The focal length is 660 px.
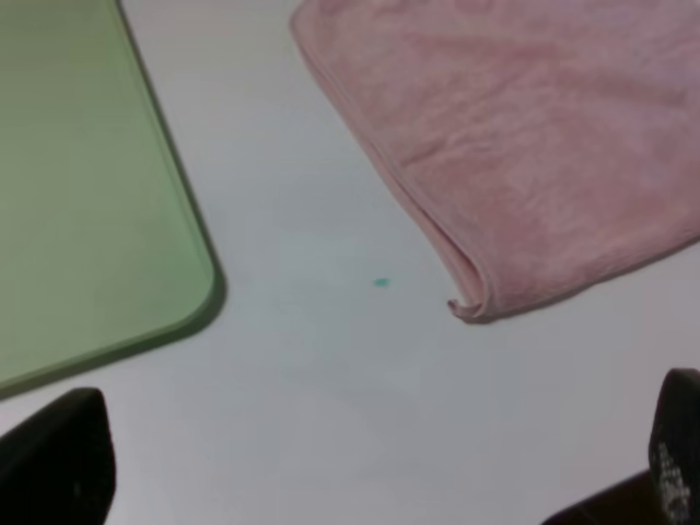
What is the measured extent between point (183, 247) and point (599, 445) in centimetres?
26.7

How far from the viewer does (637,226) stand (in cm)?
43.6

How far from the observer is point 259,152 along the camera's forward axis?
46.3cm

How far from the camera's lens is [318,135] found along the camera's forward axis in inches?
18.70

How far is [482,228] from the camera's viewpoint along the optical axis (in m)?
0.429

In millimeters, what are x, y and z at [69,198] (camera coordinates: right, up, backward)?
(-185, 44, -433)

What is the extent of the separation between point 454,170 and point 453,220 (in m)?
0.045

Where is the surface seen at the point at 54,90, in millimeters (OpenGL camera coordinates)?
(-219, 128, -487)

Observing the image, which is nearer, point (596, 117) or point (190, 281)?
point (190, 281)

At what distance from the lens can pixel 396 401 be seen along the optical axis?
0.366 meters

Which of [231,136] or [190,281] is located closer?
[190,281]

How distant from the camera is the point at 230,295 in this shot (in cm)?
39.9

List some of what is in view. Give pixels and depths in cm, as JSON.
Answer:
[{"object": "tray", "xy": [86, 186], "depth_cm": 43.9}]

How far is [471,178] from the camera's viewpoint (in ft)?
1.486

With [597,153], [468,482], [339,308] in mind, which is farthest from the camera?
[597,153]

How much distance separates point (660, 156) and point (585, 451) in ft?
0.744

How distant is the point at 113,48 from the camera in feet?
1.686

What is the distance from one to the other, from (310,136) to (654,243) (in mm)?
242
